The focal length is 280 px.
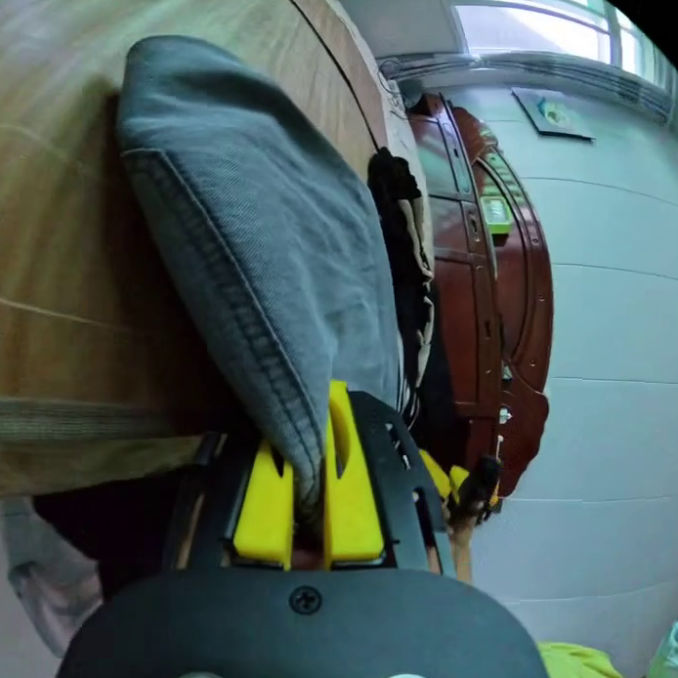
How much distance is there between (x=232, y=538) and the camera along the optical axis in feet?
0.173

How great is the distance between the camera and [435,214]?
127.2cm

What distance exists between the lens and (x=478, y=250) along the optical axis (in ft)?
3.973

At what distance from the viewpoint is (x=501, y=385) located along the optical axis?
3.791ft

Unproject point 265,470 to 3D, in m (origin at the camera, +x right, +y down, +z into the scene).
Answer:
(-0.021, 0.038, 0.073)

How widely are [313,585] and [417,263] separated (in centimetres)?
75.9

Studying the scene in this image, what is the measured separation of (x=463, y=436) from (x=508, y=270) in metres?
0.845

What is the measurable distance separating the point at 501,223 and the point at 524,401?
909 mm

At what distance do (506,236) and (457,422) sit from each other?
99.3 centimetres

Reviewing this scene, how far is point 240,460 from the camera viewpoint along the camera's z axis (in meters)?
0.074

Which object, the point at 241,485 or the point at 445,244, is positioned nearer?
the point at 241,485

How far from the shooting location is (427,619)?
34mm

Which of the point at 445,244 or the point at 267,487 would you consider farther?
the point at 445,244

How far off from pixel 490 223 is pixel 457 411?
99.7cm

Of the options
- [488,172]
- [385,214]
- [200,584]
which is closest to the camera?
[200,584]

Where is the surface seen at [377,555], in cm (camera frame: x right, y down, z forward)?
(1.1, 5.3, 5.4)

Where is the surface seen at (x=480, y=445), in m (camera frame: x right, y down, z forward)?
(0.632, 0.439, 1.069)

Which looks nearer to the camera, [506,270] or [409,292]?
[409,292]

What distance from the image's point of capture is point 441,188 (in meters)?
1.317

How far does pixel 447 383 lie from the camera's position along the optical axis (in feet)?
3.392

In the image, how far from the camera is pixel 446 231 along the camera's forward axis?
4.079ft

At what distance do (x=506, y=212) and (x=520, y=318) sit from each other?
602 mm

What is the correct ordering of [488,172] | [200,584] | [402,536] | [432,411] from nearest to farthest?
[200,584] < [402,536] < [432,411] < [488,172]
